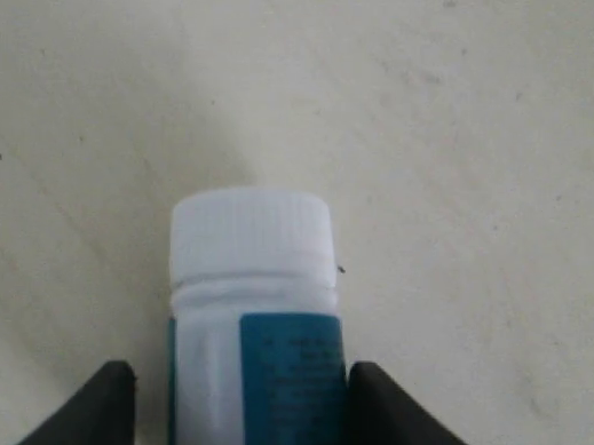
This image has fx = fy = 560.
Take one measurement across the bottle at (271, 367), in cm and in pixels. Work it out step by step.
True span ≈ 3.3 cm
Edge pixels: (169, 367), (343, 367)
Span in pixels = 343 - 169 = 174 px
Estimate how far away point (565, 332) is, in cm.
14.1
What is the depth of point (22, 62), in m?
0.150
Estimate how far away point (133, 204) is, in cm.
14.1
